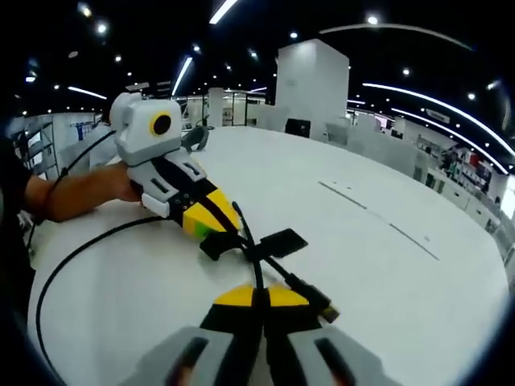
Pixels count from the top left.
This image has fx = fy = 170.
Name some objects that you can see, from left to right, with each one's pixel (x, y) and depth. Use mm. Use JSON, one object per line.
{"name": "white pillar", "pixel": [216, 95], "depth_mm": 5237}
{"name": "black monitor", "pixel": [300, 128], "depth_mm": 2450}
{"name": "white pillar", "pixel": [312, 77], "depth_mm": 2088}

